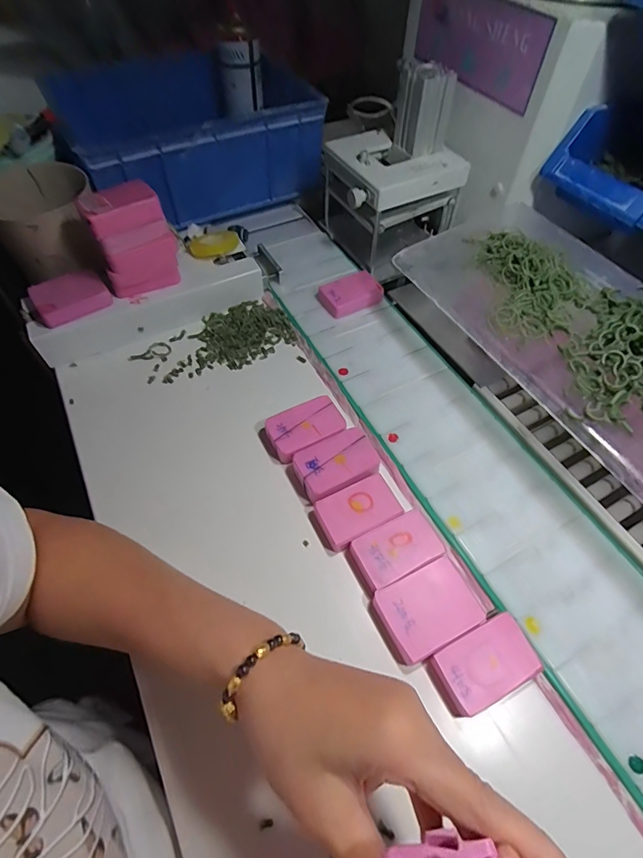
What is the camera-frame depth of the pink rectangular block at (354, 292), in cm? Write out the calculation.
Edges: (321, 305), (379, 283)
Actual size across the view ≈ 7.5 cm
Size in pixels = √((379 - 321)² + (305 - 283)²) = 62 px
Focal length ≈ 440 px
Depth = focal length × actual size / size in pixels = 440 × 7.5 / 62 = 53.2 cm
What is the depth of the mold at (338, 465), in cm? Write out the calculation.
Edges: (299, 483), (373, 447)
Actual size across the view ≈ 7.5 cm
Size in pixels = √((373 - 299)² + (483 - 447)²) = 82 px
Depth = focal length × actual size / size in pixels = 440 × 7.5 / 82 = 40.2 cm
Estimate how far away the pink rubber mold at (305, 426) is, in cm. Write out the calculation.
Edges: (270, 447), (336, 406)
Actual size across the view ≈ 7.5 cm
Size in pixels = √((336 - 270)² + (447 - 406)²) = 78 px
Depth = focal length × actual size / size in pixels = 440 × 7.5 / 78 = 42.3 cm
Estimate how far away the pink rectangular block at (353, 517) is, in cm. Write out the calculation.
Edges: (321, 532), (391, 489)
Actual size across the view ≈ 7.1 cm
Size in pixels = √((391 - 321)² + (532 - 489)²) = 82 px
Depth = focal length × actual size / size in pixels = 440 × 7.1 / 82 = 38.1 cm
